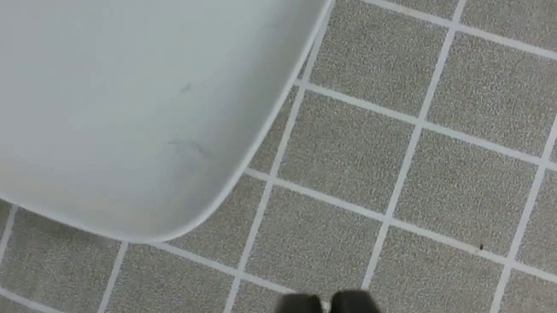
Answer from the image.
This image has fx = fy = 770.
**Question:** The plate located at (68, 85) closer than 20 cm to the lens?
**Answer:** No.

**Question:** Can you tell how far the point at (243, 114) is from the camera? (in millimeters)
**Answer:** 305 mm.

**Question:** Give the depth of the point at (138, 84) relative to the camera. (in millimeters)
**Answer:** 314 mm.

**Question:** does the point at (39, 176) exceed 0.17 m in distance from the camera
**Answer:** Yes.

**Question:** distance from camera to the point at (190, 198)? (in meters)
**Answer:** 0.303 m.

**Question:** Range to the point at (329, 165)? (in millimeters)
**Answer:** 314 mm.

